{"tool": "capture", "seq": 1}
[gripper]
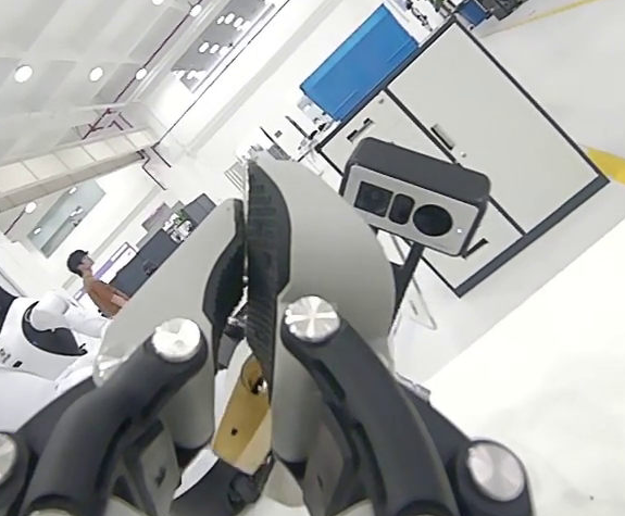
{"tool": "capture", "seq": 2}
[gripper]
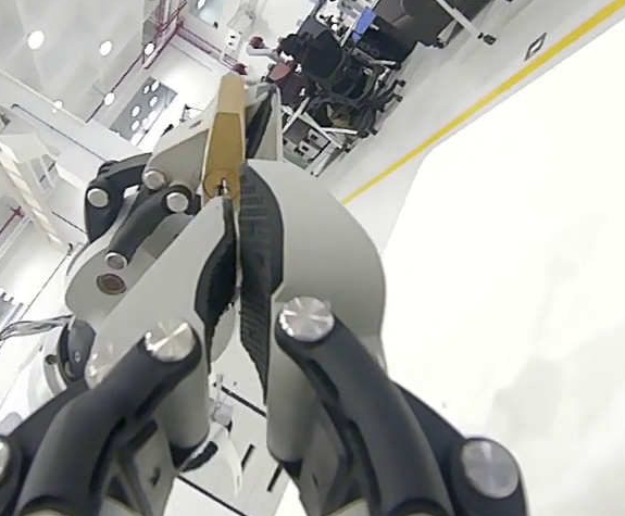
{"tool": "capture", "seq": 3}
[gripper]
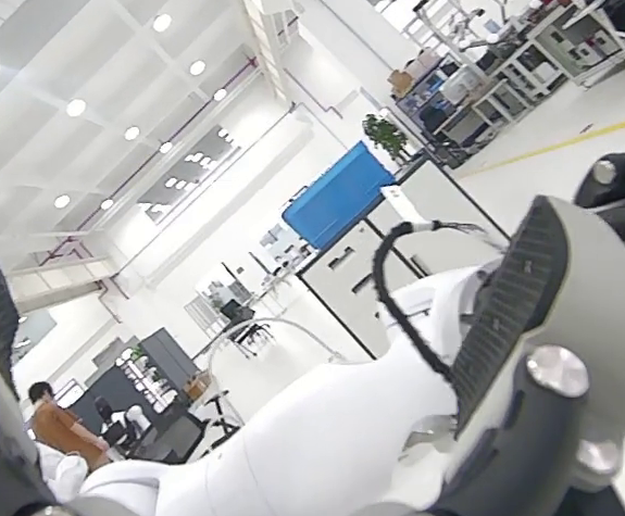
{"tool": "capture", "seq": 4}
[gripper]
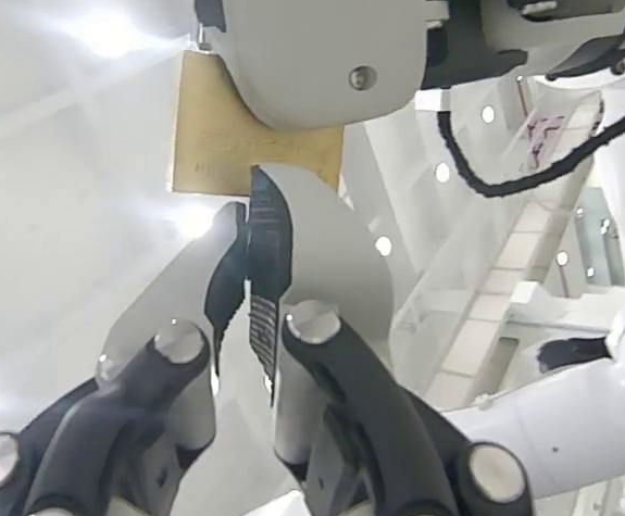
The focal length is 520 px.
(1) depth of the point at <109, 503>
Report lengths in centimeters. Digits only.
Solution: 7
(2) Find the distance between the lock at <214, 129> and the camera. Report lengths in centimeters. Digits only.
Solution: 12
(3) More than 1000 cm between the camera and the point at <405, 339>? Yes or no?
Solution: No
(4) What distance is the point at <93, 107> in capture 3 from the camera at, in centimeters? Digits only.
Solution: 529
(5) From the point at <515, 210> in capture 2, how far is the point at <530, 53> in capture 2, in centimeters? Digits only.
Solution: 250
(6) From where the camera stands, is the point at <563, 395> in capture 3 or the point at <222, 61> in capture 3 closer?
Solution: point at <563, 395> in capture 3
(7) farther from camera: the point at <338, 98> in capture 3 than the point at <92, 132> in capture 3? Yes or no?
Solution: Yes
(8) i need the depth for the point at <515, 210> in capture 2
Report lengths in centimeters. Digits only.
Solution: 46
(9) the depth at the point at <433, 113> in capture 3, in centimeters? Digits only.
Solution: 661
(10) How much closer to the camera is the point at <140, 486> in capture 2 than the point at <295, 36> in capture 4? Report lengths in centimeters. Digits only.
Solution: 3
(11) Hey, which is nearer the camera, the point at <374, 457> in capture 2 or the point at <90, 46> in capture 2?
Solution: point at <374, 457> in capture 2
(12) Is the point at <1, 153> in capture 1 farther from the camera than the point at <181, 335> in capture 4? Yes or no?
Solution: Yes
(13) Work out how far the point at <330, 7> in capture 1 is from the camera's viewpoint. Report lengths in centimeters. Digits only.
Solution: 612
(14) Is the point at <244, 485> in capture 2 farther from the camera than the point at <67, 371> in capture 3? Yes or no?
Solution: No
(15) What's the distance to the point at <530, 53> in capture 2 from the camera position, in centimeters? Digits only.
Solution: 259
